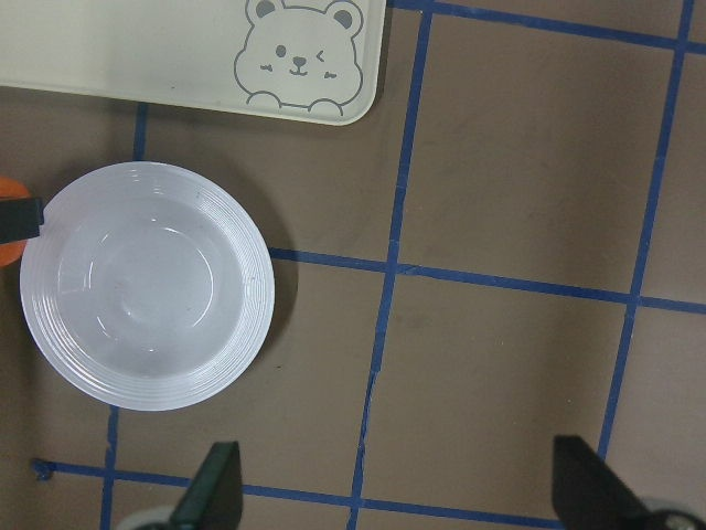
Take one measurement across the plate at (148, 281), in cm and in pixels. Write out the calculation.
Physical size ≈ 22.1 cm
Opposite edges: (94, 395), (202, 178)
Size in the image = √((202 - 94)² + (395 - 178)²) = 242 px
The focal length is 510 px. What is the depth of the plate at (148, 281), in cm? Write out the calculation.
Depth = focal length × physical size / size in the image = 510 × 22.1 / 242 = 46.6 cm
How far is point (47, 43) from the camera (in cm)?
45.4
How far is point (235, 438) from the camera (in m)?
0.50
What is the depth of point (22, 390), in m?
0.49
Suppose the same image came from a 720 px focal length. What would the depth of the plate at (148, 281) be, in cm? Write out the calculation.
Depth = focal length × physical size / size in the image = 720 × 22.1 / 242 = 65.8 cm
